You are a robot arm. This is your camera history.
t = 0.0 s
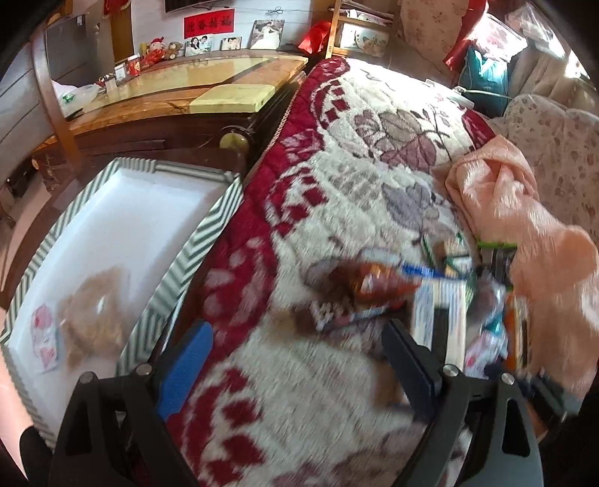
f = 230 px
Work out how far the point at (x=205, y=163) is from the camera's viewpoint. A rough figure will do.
I'd say 280 millimeters.
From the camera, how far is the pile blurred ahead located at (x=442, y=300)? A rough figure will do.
Roughly 158 millimeters from the viewpoint.
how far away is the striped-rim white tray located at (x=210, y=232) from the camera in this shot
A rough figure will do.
About 190 millimeters.
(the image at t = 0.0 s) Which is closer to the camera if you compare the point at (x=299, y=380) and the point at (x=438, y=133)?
The point at (x=299, y=380) is the nearer one.
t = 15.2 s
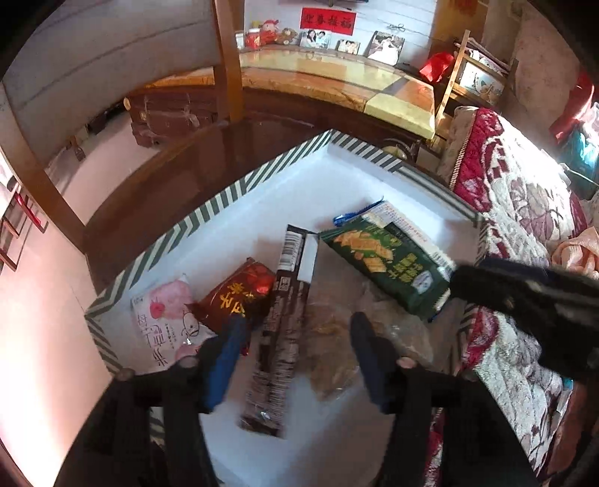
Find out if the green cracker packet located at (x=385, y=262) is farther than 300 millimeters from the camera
No
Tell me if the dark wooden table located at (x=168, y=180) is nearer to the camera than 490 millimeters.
Yes
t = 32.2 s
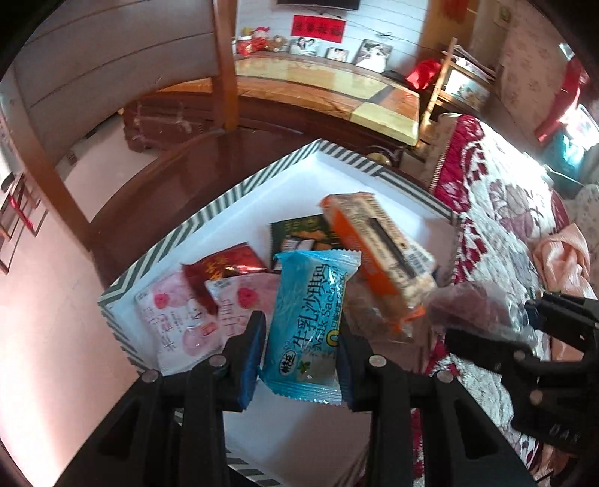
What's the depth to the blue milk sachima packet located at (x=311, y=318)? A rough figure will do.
About 96 millimeters.
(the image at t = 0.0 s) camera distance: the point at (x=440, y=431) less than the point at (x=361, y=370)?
Yes
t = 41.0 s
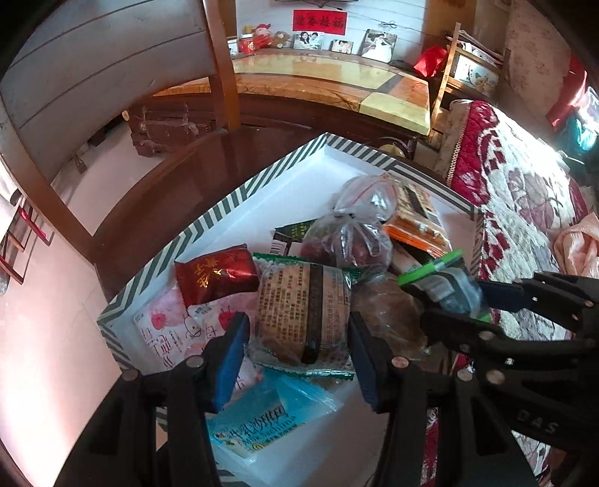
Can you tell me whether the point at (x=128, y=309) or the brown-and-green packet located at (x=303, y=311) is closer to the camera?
The brown-and-green packet located at (x=303, y=311) is closest.
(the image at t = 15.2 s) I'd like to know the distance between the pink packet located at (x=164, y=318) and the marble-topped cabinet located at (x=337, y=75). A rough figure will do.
About 749 millimeters, straight-line.
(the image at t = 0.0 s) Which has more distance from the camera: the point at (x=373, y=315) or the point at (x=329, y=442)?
It's the point at (x=373, y=315).
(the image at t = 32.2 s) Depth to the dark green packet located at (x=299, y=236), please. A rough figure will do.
Approximately 209 millimeters.
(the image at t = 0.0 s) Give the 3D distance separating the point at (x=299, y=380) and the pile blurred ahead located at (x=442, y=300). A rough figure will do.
Straight line: 131 millimeters.
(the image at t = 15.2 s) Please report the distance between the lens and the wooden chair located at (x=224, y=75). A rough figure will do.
Approximately 260 millimeters.
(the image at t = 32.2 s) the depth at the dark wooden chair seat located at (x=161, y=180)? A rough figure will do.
Around 271 millimeters.
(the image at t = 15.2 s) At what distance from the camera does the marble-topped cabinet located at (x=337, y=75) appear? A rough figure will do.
Somewhere near 530 millimeters.
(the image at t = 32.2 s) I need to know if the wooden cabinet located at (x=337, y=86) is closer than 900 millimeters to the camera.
Yes
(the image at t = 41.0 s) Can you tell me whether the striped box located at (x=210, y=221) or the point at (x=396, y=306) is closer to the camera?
That's the point at (x=396, y=306).
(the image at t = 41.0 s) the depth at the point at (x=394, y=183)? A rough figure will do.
Looks like 202 millimeters.
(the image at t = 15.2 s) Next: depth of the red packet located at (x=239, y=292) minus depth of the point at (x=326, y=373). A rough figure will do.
The red packet located at (x=239, y=292) sits 24 millimeters further back.
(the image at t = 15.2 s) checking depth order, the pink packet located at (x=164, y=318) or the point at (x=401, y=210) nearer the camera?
The pink packet located at (x=164, y=318) is in front.
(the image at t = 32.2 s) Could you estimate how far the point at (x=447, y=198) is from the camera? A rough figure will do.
I'd estimate 342 millimeters.
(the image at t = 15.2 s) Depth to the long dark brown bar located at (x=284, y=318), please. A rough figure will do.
About 136 millimeters.
